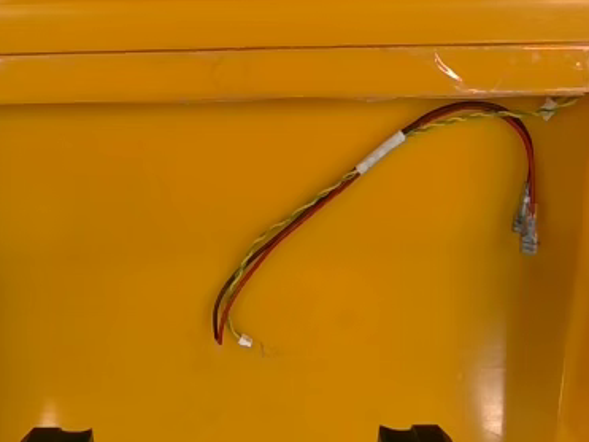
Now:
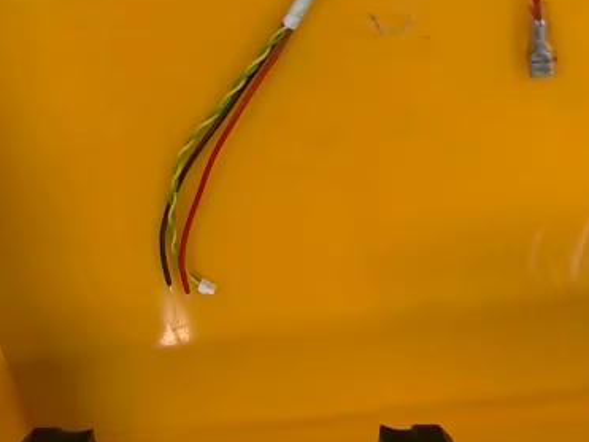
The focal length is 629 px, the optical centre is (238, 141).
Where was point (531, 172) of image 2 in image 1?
out of view
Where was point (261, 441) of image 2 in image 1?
out of view
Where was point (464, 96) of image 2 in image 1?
[304, 400]
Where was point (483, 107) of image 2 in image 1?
[315, 409]
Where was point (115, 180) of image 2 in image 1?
[61, 418]
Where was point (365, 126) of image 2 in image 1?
[239, 409]
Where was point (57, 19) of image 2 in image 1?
[42, 313]
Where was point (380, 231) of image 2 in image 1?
out of view
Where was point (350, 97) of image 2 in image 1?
[231, 391]
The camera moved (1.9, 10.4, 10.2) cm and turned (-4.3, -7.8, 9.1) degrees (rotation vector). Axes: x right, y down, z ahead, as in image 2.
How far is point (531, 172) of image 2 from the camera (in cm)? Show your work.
In image 1: out of view, so can't triangulate
Depth by eye: about 19.8 cm
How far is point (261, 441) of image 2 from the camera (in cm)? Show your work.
In image 1: out of view, so can't triangulate
Depth by eye: about 23.7 cm
